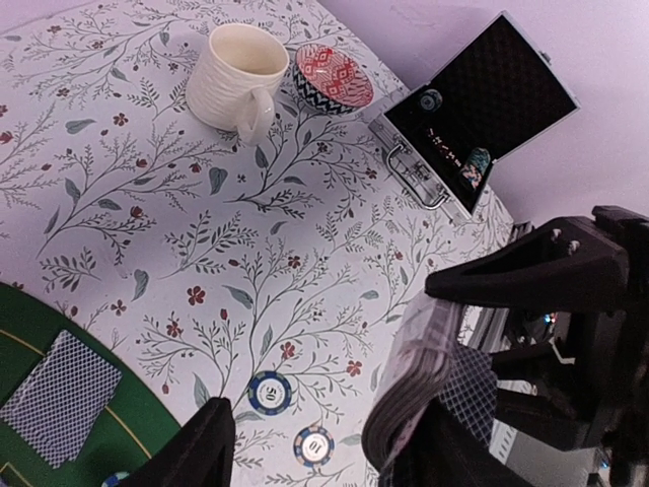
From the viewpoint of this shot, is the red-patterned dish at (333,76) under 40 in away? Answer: yes
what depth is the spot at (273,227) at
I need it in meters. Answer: 0.345 m
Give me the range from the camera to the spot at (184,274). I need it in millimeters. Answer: 282 mm
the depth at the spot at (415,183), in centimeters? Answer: 48.1 cm
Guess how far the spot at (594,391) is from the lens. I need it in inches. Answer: 4.0 in
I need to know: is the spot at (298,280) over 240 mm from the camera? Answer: yes
